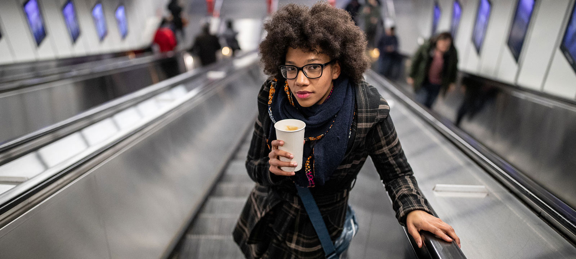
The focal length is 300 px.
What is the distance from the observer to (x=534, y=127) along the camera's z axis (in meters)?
3.72

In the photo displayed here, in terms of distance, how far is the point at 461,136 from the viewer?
2.39m

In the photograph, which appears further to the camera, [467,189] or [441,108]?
[441,108]

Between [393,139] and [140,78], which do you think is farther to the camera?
[140,78]

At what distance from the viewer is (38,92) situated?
437cm

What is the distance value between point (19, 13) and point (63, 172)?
26.8ft

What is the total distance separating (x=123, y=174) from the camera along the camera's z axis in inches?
80.0

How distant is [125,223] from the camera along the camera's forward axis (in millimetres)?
1974

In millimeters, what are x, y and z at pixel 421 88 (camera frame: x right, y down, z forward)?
(2212, -685, 5031)

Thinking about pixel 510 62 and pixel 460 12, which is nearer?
pixel 510 62

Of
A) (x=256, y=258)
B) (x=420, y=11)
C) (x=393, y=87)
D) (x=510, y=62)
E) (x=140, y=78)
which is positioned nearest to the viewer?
(x=256, y=258)

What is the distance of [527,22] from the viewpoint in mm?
5055

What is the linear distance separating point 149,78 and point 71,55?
3.27 metres

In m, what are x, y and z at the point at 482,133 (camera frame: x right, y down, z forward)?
(3.05, 0.07, 4.75)

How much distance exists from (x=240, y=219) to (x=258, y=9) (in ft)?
57.0

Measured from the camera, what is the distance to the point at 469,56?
290 inches

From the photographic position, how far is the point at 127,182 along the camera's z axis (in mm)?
2068

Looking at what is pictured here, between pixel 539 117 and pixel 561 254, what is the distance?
124 inches

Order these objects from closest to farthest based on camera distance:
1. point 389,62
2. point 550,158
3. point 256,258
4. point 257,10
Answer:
1. point 256,258
2. point 550,158
3. point 389,62
4. point 257,10

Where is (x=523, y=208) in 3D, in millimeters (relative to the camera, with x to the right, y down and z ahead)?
(1219, 407, 1568)

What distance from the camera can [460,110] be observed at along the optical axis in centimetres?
552

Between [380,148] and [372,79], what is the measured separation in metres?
4.34

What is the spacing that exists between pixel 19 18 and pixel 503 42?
1062 centimetres
